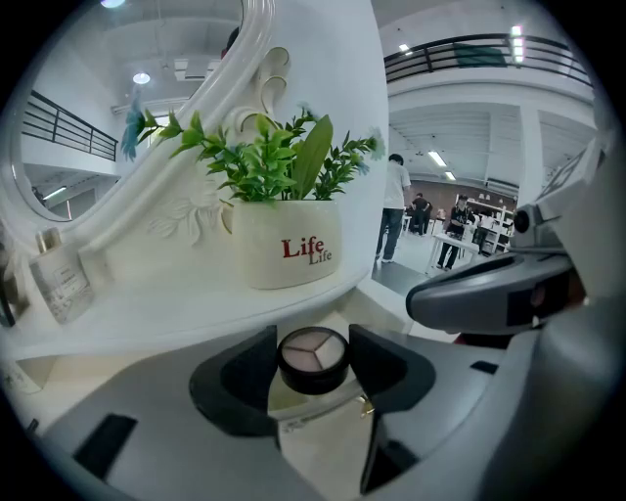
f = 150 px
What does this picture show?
A gripper holds a small round makeup palette in front of a white vanity with a mirror and a potted plant, with people in a large indoor space behind.
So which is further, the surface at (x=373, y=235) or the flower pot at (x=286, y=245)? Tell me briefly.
I'd go with the surface at (x=373, y=235).
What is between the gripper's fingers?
A round makeup compact
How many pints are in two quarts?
There are four pints in two quarts.
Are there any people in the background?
Yes, several people can be seen in the background.
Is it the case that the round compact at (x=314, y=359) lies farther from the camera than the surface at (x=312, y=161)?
No
